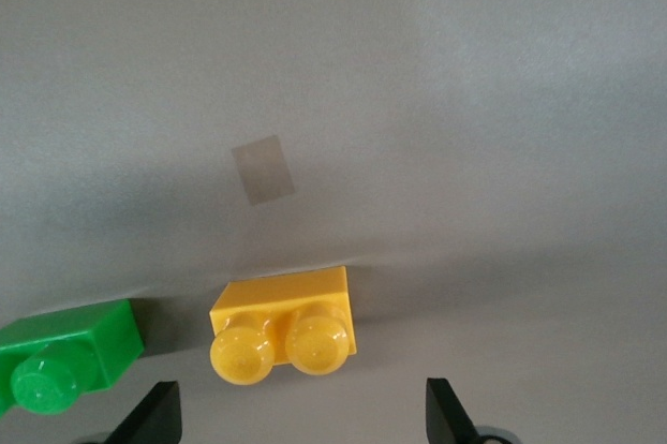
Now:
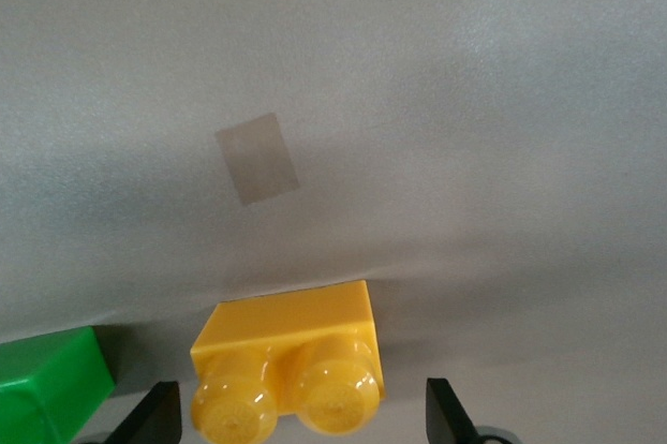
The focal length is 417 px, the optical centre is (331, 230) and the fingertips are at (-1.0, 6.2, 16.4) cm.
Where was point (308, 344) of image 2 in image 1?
[298, 308]
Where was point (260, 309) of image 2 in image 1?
[262, 286]
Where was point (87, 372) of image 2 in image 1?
[125, 334]
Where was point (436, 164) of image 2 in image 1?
[401, 176]
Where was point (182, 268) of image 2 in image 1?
[202, 253]
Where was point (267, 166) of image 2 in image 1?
[270, 175]
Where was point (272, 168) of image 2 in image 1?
[274, 177]
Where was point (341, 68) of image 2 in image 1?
[328, 102]
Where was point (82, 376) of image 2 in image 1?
[121, 337]
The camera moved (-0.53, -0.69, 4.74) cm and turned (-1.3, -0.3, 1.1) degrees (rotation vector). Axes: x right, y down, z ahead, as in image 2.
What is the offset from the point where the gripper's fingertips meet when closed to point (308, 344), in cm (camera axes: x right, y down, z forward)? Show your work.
In image 1: (298, 308)
Lens distortion: small
With the camera's turn undone = (298, 308) rotated by (1.3, 0.3, -1.1) degrees = (302, 299)
Disparity in y = 299 - 344 = -45 px
Pixels from centre = 299 - 230 = 69 px
Depth = (focal length * move down - pixels from centre * move ahead) / disparity = (417 * (-0.69) - 69 * 4.74) / (-45) = (-287.73 - 327.06) / (-45) = -614.79 / (-45) = 13.7 cm
Right of the camera = (x - centre x) * depth / focal length = (308 - 331) * 13.7 / 417 = -0.8 cm
Down from the camera = (y - centre y) * depth / focal length = (344 - 230) * 13.7 / 417 = 3.7 cm
Offset = (right, down, depth) - fingertips = (-0.8, 3.7, 13.7) - (-1.0, 6.2, 16.4) = (0.2, -2.5, -2.7) cm
Would the fingertips close on that exact spot? no
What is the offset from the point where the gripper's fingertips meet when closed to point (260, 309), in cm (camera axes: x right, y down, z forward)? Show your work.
In image 1: (262, 286)
Lens distortion: small
With the camera's turn undone = (262, 286) rotated by (1.3, 0.3, -1.1) degrees = (265, 278)
Disparity in y = 278 - 309 = -31 px
Pixels from centre = 278 - 230 = 48 px
Depth = (focal length * move down - pixels from centre * move ahead) / disparity = (417 * (-0.69) - 48 * 4.74) / (-31) = (-287.73 - 227.52) / (-31) = -515.25 / (-31) = 16.6 cm
Right of the camera = (x - centre x) * depth / focal length = (260 - 331) * 16.6 / 417 = -2.8 cm
Down from the camera = (y - centre y) * depth / focal length = (309 - 230) * 16.6 / 417 = 3.1 cm
Offset = (right, down, depth) - fingertips = (-2.8, 3.1, 16.6) - (-1.0, 6.2, 16.4) = (-1.8, -3.1, 0.2) cm
Would the fingertips close on that exact spot? no
